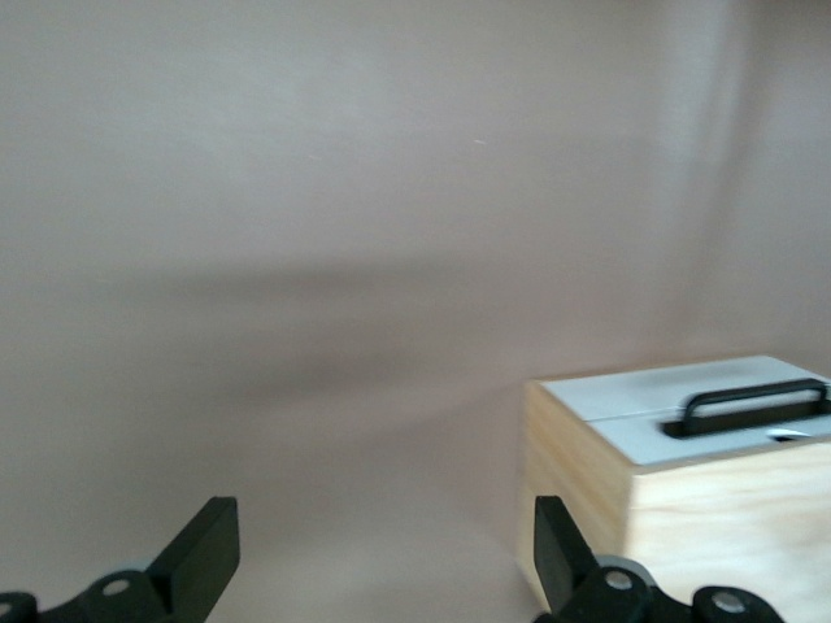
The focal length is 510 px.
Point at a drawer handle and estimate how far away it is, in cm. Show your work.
Position in the image: (691, 425)
Opposite edges: (741, 386), (748, 426)
Apparent size = sqrt((748 - 741)^2 + (426 - 386)^2) = 41 px
Real size ≈ 3.7 cm
Depth = focal length * real size / apparent size = 510 * 3.7 / 41 = 46.0 cm
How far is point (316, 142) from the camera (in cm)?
45.8
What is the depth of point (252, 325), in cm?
48.9
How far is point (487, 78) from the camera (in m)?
0.478
